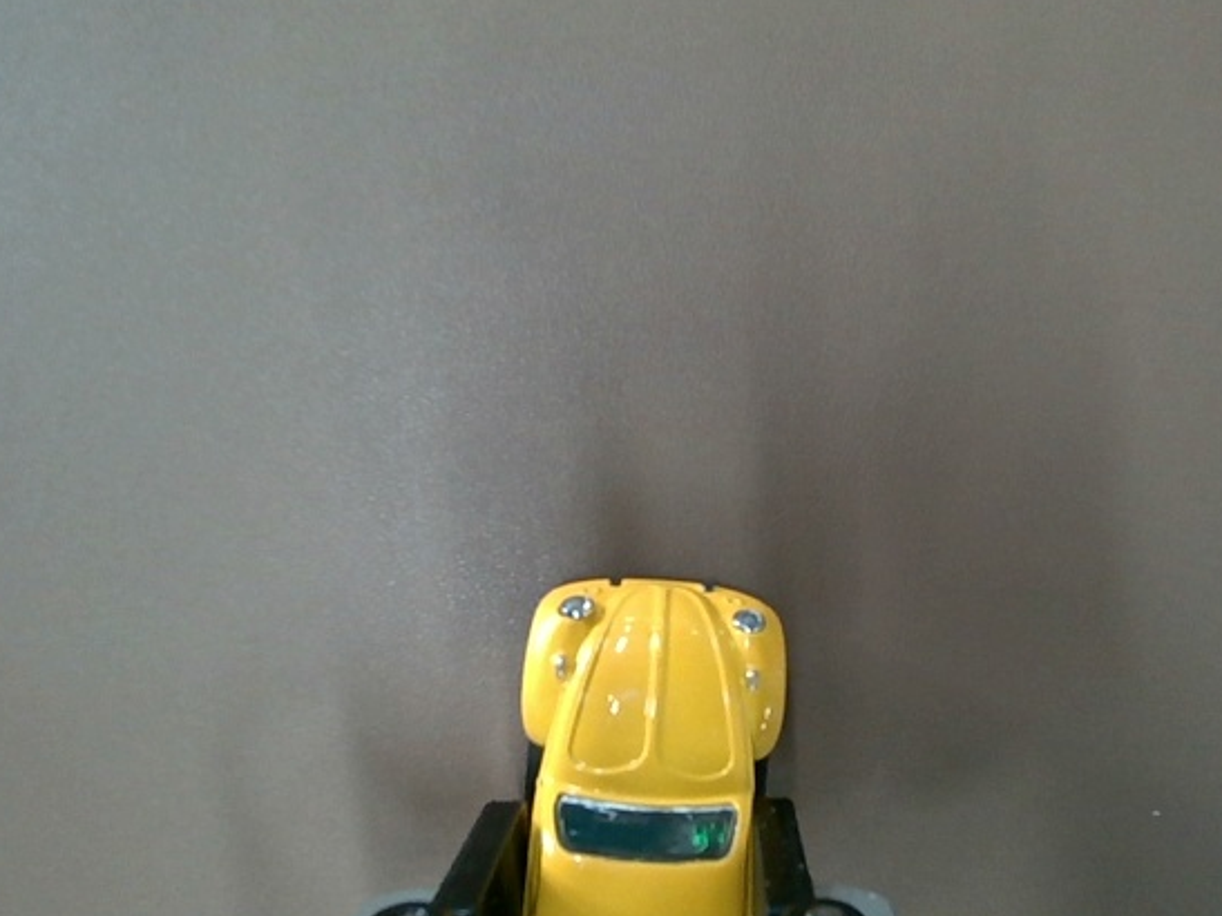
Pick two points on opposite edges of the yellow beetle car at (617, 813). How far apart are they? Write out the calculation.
Actual size ≈ 3.5 cm
Opposite edges: (533, 809), (751, 821)
Apparent size = √((751 - 533)² + (821 - 809)²) = 218 px
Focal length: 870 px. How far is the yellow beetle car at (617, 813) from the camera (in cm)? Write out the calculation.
Distance from the camera = focal length · actual size / apparent size = 870 · 3.5 / 218 = 14.0 cm
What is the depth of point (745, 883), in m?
0.140
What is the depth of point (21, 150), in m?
0.153
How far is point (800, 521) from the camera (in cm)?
16.5
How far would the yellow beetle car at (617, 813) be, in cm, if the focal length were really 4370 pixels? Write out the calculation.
Distance from the camera = focal length · actual size / apparent size = 4370 · 3.5 / 218 = 70.2 cm
